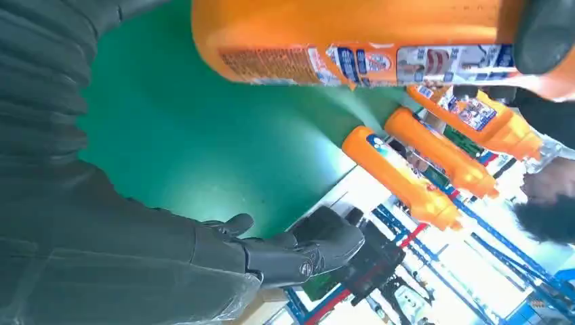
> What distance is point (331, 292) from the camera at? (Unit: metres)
About 2.330 m from the camera.
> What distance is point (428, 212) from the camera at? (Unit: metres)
About 0.534 m from the camera.
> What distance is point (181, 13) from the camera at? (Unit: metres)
About 0.249 m from the camera.
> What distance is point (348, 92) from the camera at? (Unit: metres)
About 0.513 m from the camera.
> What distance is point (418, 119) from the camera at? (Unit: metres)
About 0.655 m from the camera.
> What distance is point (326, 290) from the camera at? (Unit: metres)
About 2.259 m from the camera.
